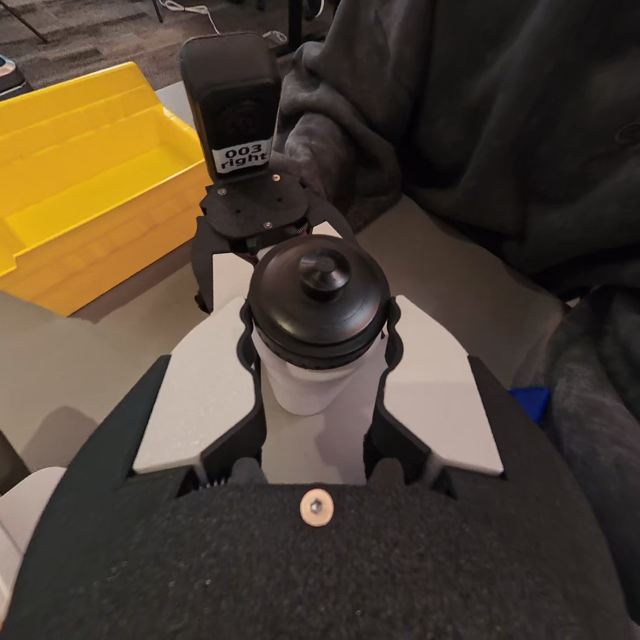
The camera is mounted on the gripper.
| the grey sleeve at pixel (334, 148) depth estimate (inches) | 13.6 |
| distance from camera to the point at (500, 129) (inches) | 11.9 |
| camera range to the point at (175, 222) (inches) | 13.0 |
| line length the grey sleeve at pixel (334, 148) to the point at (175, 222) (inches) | 8.6 |
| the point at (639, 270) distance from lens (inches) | 10.3 |
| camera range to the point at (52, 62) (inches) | 62.1 |
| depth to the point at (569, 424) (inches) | 8.1 |
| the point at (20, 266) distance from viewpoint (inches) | 9.3 |
